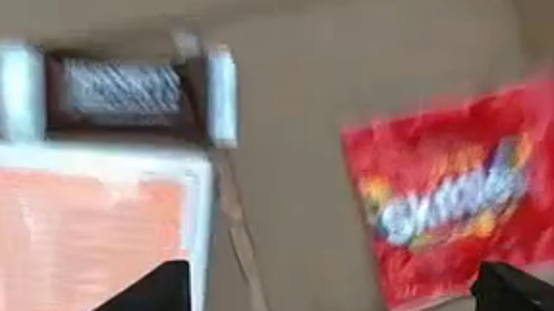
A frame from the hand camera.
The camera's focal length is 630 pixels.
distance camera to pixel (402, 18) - 226mm.
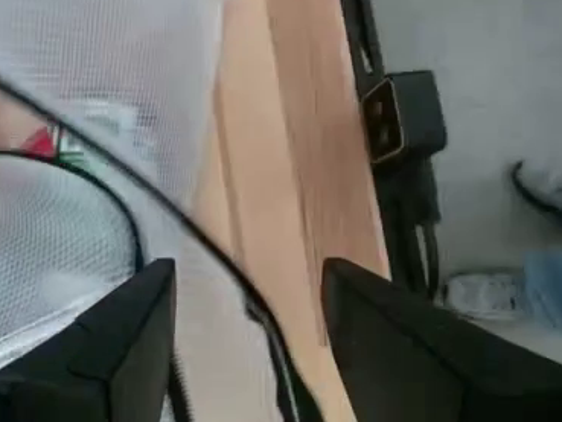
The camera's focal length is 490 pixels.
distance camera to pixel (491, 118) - 1312mm.
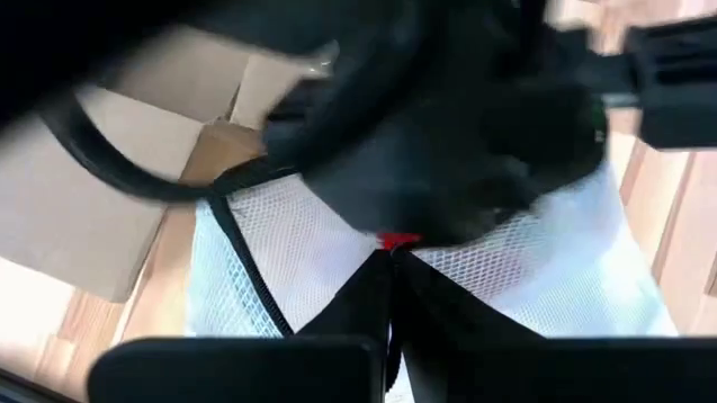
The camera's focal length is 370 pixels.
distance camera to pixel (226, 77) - 353mm.
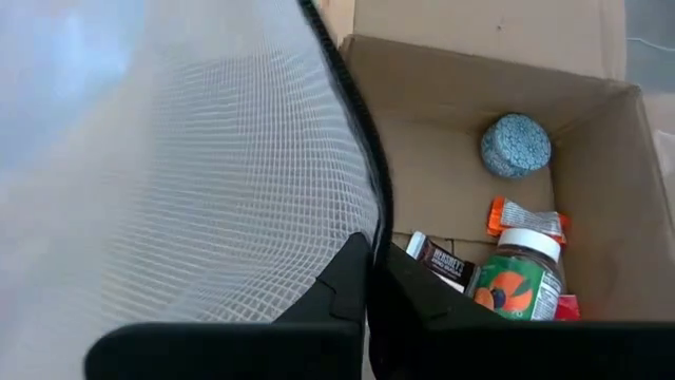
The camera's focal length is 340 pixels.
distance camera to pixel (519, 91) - 315mm.
